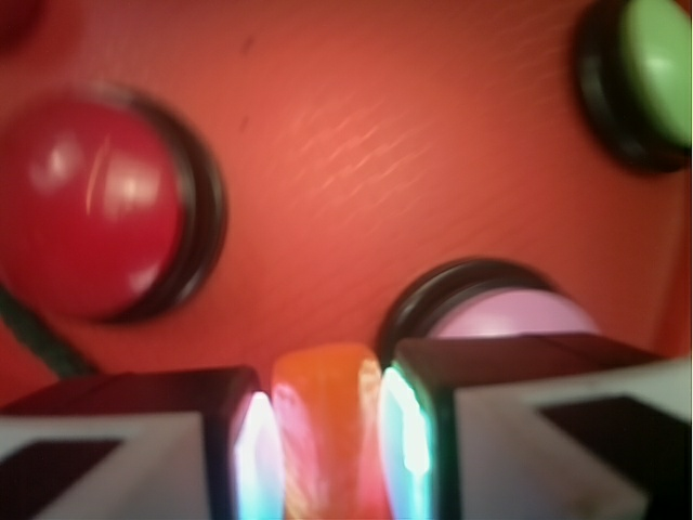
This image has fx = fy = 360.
Please tell me the depth of the spot at (251, 335) as seen from the camera. (Unit: inches) Digits only.
5.7
Distance of the spot at (505, 115) from the lens? (Unit: inches) Digits only.
5.7
Estimate depth: the spot at (439, 295). (Unit: inches) Digits only.
5.2
Tell me how far into the scene the spot at (234, 93) sits, measured from the camera. (Unit: inches) Digits only.
5.3
